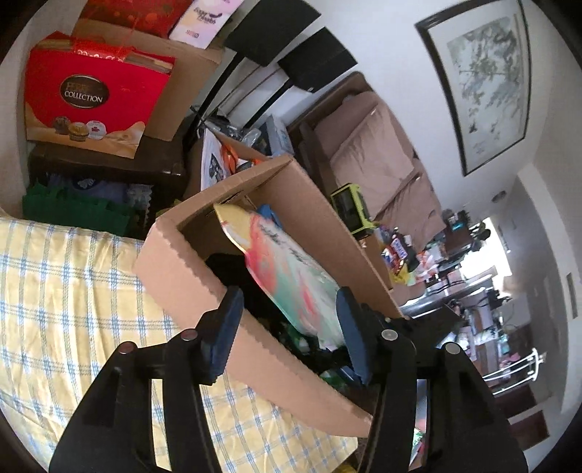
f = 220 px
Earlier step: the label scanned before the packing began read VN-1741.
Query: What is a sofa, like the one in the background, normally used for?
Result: A sofa is normally used for sitting or relaxing on.
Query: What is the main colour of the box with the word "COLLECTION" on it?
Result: The box is mainly red.
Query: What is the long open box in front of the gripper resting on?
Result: A checkered cloth
Query: depth check: pixel (339, 148) vs pixel (208, 56), which is farther
Result: Pixel (339, 148).
Query: From the camera, how far is the open cardboard box at (175, 266)? A rough figure will do.
Result: 140 millimeters.
Query: Please tell me whether pixel (379, 128) or pixel (150, 372) is farther from the camera.
Result: Pixel (379, 128).
Query: distance from camera to the brown sofa at (378, 160)? A rough figure will do.
Result: 868 millimeters.
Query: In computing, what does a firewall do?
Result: A firewall monitors network traffic and blocks connections that its rules do not allow.
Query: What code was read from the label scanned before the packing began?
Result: The code on the scanned label was VN-1741.
